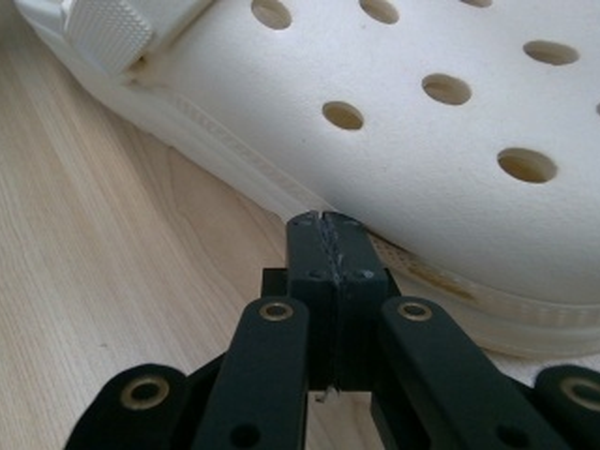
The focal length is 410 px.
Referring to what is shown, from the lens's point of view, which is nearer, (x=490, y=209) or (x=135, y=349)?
(x=490, y=209)

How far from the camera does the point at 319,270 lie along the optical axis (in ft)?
0.27

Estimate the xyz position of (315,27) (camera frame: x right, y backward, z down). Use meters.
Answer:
(0.005, -0.117, -0.057)

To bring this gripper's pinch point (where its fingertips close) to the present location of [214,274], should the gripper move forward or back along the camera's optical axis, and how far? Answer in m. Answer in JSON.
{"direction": "forward", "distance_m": 0.039}

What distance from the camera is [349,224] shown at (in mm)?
98

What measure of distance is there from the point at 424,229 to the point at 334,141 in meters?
0.03

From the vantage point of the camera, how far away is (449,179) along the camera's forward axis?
0.297ft

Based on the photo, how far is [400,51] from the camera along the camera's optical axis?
11.5cm

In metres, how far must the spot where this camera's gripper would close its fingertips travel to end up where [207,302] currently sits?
0.06

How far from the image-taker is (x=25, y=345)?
15.8 centimetres

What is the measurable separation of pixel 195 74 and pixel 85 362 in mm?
113

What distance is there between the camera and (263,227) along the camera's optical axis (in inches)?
6.07

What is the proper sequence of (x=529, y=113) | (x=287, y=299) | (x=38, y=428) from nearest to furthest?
1. (x=287, y=299)
2. (x=529, y=113)
3. (x=38, y=428)

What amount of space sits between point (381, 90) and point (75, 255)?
0.14m

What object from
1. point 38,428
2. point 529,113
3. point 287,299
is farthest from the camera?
point 38,428

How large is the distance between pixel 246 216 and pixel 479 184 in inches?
3.56

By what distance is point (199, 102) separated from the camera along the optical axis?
13.9 cm

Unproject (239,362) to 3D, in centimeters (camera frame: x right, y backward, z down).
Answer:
(-0.9, -5.9, 2.0)

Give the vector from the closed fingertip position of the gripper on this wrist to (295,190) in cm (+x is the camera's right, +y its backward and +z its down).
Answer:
(-0.7, -0.5, -1.6)

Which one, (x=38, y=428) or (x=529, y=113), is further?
(x=38, y=428)

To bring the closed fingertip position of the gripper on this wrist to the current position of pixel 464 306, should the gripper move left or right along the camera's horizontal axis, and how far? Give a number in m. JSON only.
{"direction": "right", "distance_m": 0.034}

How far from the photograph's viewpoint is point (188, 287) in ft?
0.50

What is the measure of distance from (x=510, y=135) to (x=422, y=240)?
3.2 cm

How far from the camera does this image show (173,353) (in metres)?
0.14

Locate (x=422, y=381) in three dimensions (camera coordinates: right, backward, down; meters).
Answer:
(0.017, -0.057, 0.022)

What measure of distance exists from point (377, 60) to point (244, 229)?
7.7 centimetres

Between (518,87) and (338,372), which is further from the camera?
(518,87)
